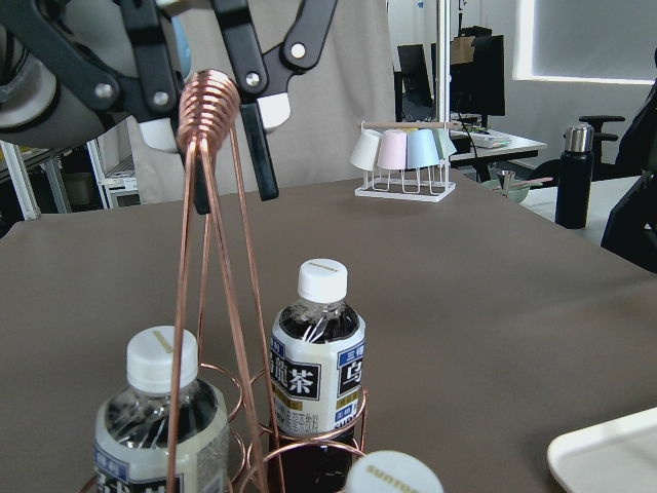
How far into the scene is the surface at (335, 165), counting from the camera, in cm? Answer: 200.9 centimeters
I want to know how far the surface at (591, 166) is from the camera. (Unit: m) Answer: 1.125 meters
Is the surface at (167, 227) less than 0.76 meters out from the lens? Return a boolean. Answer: false
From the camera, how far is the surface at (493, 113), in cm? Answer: 205.7 centimeters
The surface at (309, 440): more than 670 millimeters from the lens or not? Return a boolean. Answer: false
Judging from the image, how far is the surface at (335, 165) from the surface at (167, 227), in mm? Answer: 1023 millimeters
